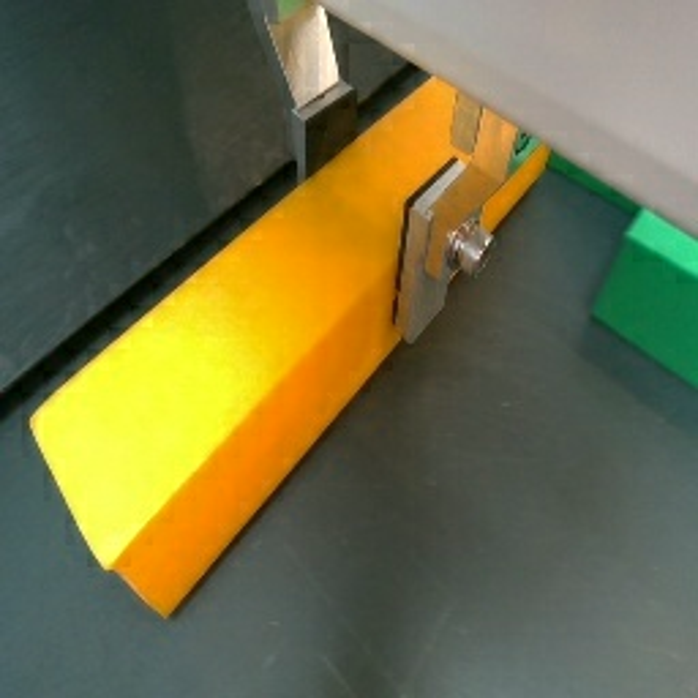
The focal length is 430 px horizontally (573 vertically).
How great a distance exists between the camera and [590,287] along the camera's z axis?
16.8 cm

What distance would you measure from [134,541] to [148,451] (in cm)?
1.4

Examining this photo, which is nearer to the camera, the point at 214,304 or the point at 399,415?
the point at 214,304

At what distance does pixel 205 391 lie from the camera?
3.91 inches

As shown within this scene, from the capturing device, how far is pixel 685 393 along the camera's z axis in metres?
0.144

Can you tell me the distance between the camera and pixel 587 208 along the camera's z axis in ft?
0.625

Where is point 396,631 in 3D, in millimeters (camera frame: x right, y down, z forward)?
(15, 56, 114)

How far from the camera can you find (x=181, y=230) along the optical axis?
6.90 inches

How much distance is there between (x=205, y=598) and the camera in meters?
0.119

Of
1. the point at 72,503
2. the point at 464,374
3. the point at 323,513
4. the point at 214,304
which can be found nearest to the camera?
the point at 72,503

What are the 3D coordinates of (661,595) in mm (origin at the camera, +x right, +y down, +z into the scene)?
(88, 50, 116)

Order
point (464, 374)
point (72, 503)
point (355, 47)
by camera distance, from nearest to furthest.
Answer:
point (72, 503) < point (464, 374) < point (355, 47)

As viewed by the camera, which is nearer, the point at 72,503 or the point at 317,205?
the point at 72,503

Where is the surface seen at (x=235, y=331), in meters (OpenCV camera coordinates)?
(-0.026, -0.004, 0.106)

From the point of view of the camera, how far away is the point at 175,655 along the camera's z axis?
4.45 inches

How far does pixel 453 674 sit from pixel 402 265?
8.1 cm

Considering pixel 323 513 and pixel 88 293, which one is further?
pixel 88 293

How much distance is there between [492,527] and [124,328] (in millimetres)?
144

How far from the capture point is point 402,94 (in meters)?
0.239

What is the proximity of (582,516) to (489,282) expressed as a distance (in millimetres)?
74

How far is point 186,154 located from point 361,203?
0.090 metres

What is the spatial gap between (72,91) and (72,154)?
1.7 cm

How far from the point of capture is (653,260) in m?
0.136
